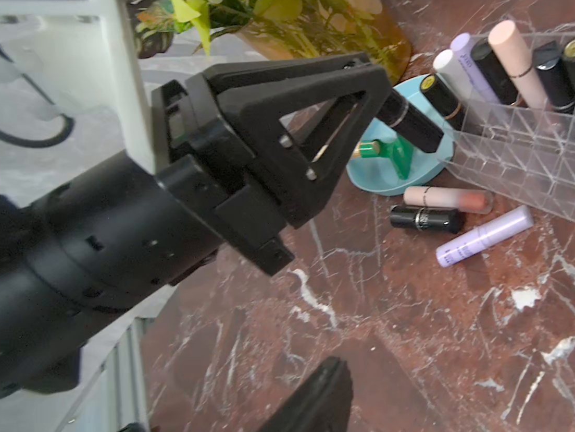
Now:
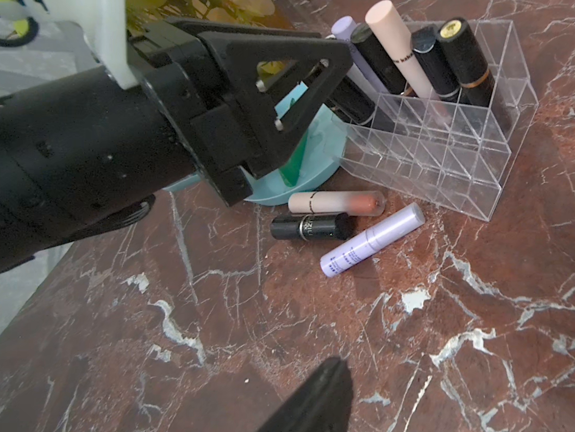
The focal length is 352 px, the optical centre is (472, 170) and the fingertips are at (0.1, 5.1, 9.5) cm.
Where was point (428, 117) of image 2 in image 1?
[538, 126]
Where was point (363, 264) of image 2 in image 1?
[473, 258]
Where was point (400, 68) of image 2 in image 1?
[515, 82]
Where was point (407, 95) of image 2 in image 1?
[517, 105]
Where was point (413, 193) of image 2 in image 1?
[519, 197]
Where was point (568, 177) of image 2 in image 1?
out of view
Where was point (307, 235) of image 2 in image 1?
[422, 226]
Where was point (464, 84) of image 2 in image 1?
out of view
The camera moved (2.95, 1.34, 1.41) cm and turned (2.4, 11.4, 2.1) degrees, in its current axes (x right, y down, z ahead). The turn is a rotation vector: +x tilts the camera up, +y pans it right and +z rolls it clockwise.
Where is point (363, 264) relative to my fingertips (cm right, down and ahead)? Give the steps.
Same point in image 1: (473, 258)
Lens distortion: small
Corrected for the turn = (473, 258) rotated by (-2.4, -11.4, -2.1) degrees = (405, 277)
Disparity in x = 405 − 363 = 42 px
Pixels from centre = 405 − 472 = -67 px
Depth = (focal length × move right − pixels from centre × move ahead) / disparity = (352 × 2.95 − (-67) × 1.41) / 42 = (1038.4 − (-94.47)) / 42 = 1132.87 / 42 = 27.0 cm
Right of the camera ≈ -8.3 cm
Down from the camera ≈ 6.6 cm
From the fingertips = (right, down, depth) − fingertips = (-8.3, 6.6, 27.0) − (0.1, 5.1, 9.5) = (-8.4, 1.5, 17.5) cm
Would the fingertips close on that exact spot? no
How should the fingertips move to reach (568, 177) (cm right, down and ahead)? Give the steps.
Same point in image 1: out of view, so can't triangulate
Estimated depth ≈ 23.1 cm
Right of the camera = (x − centre x) × depth / focal length = (568 − 472) × 23.1 / 352 = 6.3 cm
Down from the camera = (y − centre y) × depth / focal length = (177 − 170) × 23.1 / 352 = 0.5 cm
From the fingertips = (right, down, depth) − fingertips = (6.3, 0.5, 23.1) − (0.1, 5.1, 9.5) = (6.2, -4.6, 13.6) cm
Would the fingertips close on that exact spot? no
